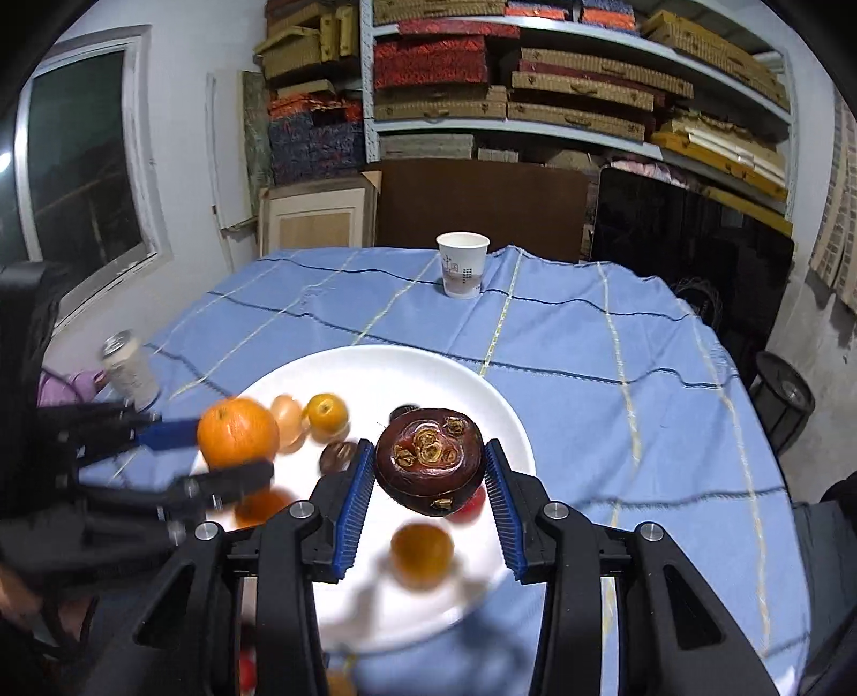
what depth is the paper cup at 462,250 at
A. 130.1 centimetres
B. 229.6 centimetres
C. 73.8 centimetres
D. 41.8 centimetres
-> D
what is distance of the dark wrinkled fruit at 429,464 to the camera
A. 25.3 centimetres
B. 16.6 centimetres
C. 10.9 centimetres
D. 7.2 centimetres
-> C
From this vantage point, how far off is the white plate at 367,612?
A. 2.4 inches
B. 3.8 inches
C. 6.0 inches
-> C
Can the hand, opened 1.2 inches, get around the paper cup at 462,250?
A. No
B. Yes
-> A
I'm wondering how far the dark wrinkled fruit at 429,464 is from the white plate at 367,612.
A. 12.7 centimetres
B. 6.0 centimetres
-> A
